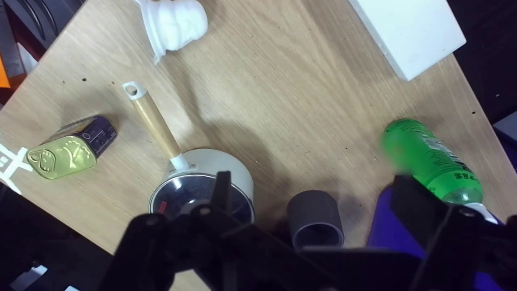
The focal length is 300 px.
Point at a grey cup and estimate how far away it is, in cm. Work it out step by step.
Position in the image: (315, 212)
Opposite edges: (288, 225), (339, 215)
Span in the image = sqrt((339 - 288)^2 + (225 - 215)^2) = 52 px
Real span ≈ 8.9 cm
Distance = focal length * real span / span in the image = 300 * 8.9 / 52 = 51.3 cm
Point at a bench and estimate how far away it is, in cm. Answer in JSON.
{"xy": [274, 89], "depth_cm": 45.1}
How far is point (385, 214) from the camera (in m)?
0.51
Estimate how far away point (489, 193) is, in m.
0.54
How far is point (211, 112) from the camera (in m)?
0.47
